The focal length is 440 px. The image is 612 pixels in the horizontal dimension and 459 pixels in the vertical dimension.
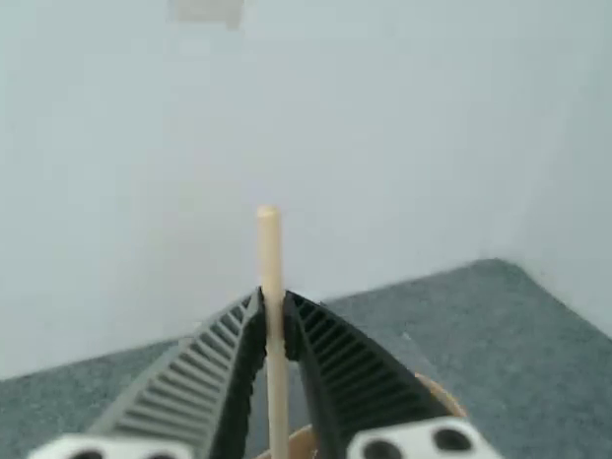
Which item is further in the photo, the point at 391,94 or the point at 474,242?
the point at 474,242

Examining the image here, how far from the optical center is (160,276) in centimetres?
44.9

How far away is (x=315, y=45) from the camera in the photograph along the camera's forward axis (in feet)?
1.311

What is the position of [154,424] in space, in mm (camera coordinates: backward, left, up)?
(-81, 28, -35)

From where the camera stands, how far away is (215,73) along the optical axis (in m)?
0.369

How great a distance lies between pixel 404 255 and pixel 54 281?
0.431 metres

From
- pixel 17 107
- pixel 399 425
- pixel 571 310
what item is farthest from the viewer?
pixel 571 310

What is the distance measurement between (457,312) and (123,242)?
0.446 metres

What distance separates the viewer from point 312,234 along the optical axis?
0.521m

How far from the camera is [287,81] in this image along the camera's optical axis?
0.404 metres

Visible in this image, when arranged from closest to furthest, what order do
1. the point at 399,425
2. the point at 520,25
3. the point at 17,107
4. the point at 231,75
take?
the point at 399,425, the point at 17,107, the point at 231,75, the point at 520,25

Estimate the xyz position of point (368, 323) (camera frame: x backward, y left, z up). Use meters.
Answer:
(-0.575, -0.080, -0.122)

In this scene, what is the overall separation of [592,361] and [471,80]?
391 millimetres

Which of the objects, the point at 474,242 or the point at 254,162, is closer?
the point at 254,162

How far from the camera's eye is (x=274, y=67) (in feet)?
1.284

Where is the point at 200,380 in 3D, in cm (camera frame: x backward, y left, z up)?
(-9.1, 2.2, -3.1)

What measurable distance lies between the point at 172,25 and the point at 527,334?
1.853 feet

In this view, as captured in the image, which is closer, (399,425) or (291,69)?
(399,425)

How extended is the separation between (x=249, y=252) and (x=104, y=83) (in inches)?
8.83

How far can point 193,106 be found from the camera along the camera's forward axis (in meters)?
0.374

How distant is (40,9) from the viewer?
0.960ft

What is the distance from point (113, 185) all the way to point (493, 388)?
458 mm

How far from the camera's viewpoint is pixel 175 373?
0.306 ft
